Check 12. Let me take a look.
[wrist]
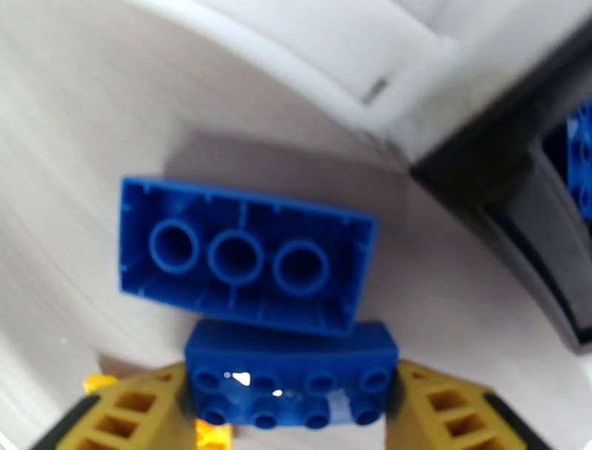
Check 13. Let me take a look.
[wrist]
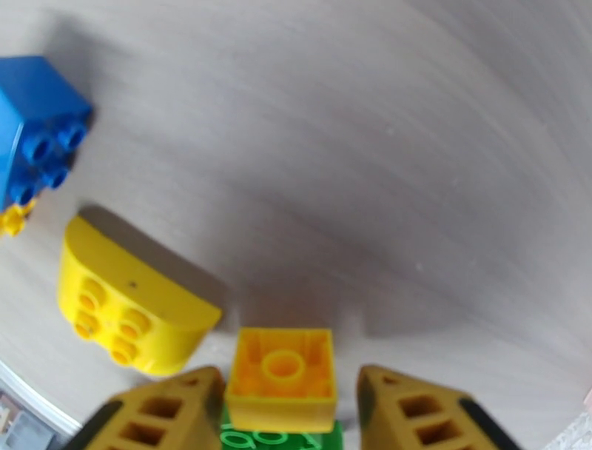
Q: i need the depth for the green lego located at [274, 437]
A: 10.2cm
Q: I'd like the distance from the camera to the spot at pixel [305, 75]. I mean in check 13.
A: 7.2cm
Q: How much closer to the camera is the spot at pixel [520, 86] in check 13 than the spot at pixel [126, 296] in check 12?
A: 3.0cm
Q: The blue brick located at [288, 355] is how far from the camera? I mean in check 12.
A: 7.8cm
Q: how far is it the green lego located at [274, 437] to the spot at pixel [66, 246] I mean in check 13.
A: 10.4cm
